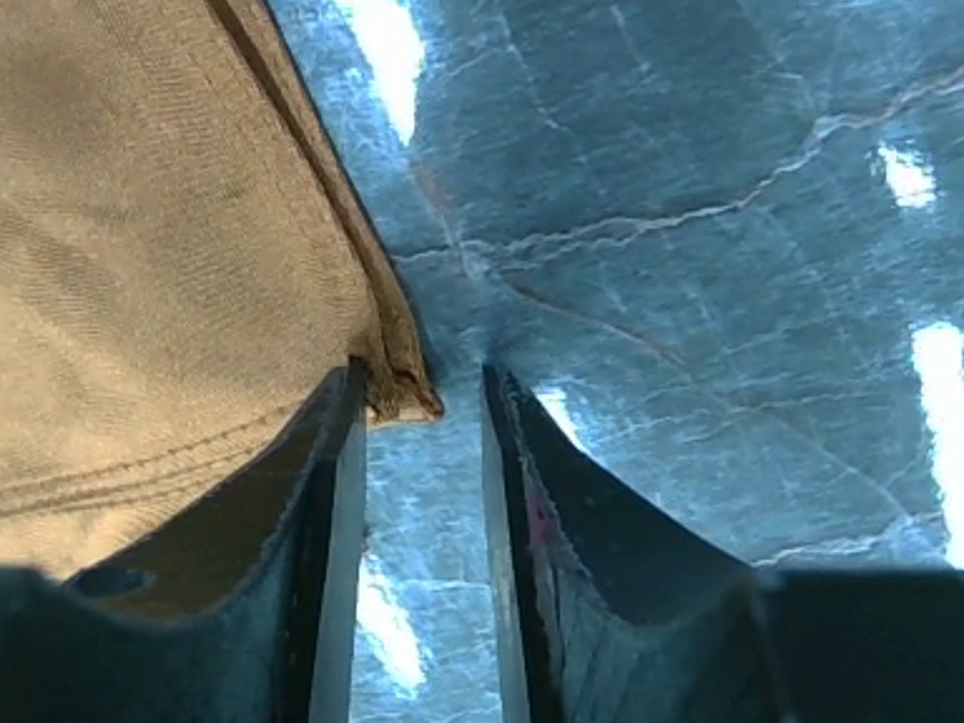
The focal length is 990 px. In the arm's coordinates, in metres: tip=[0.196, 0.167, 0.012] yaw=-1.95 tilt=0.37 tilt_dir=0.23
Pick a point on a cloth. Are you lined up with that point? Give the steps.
Cloth: at (6, 247)
Going straight down, the gripper lands at: (425, 378)
Error right in the image ~ -0.068 m
Error up in the image ~ 0.016 m
Image right, in the arm's axes = (cos(yaw), sin(yaw)) = (cos(-1.95), sin(-1.95)) = (-0.370, -0.929)
Image up, in the arm's axes = (-sin(yaw), cos(yaw)) = (0.929, -0.370)
Move = error right * image right + error up * image up = -0.068 * (-0.370, -0.929) + 0.016 * (0.929, -0.370) = (0.040, 0.057) m
Target = tip + move = (0.196, 0.167) + (0.040, 0.057) = (0.236, 0.224) m
Distance to move = sqrt(0.040**2 + 0.057**2) = 0.070 m
Lined up (within 0.02 m)? 0.070 >= 0.02, so no
